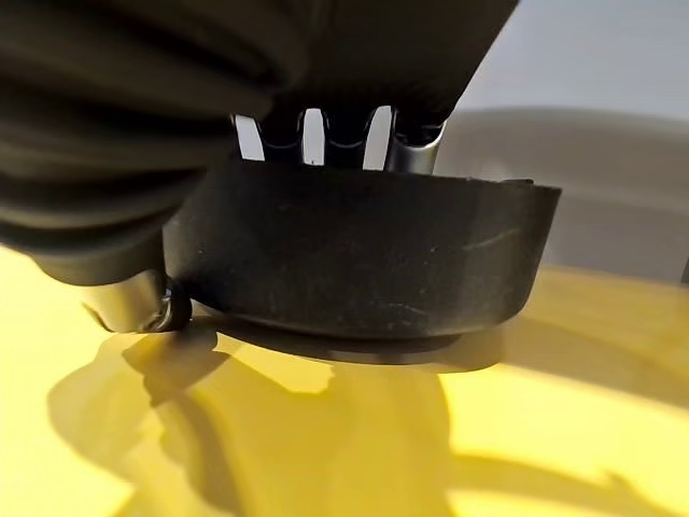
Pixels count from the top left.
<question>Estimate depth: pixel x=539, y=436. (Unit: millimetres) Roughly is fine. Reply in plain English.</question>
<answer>Seen from the camera, pixel x=539, y=436 lies at a depth of 94 mm.</answer>
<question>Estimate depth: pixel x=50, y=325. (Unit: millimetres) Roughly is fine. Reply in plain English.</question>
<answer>Seen from the camera, pixel x=50, y=325 lies at a depth of 137 mm.</answer>
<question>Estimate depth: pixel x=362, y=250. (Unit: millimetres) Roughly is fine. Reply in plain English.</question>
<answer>Seen from the camera, pixel x=362, y=250 lies at a depth of 97 mm.</answer>
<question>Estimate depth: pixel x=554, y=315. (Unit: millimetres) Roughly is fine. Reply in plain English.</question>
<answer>Seen from the camera, pixel x=554, y=315 lies at a depth of 170 mm.</answer>
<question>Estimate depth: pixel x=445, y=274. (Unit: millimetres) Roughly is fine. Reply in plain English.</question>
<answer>Seen from the camera, pixel x=445, y=274 lies at a depth of 102 mm.</answer>
